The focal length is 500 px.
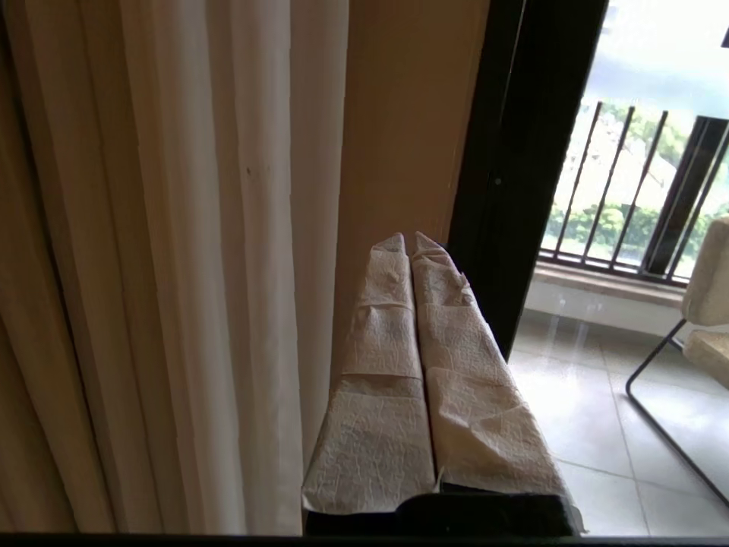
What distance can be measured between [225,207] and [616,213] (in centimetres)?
204.4

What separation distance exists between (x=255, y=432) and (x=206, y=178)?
0.29 m

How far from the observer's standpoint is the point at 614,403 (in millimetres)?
1849

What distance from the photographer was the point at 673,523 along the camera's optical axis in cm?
144.5

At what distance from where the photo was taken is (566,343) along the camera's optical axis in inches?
84.20

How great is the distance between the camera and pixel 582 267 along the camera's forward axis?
2171mm

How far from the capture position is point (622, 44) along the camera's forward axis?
1826mm

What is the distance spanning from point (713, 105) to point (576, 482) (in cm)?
146.4

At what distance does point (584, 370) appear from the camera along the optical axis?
199.8 centimetres

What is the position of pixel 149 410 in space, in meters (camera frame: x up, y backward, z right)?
(-0.152, -0.541, -0.237)

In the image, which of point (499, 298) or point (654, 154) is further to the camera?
point (654, 154)

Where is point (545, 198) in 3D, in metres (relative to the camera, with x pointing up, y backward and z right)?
(0.093, -0.628, 0.229)

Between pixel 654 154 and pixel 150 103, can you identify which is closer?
pixel 150 103

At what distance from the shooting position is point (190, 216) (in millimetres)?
388

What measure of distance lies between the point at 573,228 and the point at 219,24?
2.06 meters

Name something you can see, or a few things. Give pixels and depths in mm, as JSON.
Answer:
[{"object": "balcony door", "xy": [517, 175], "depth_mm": 622}, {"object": "curtains", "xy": [130, 267], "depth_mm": 464}]

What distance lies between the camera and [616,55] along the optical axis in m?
1.84

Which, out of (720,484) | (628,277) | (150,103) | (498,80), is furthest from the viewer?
(628,277)
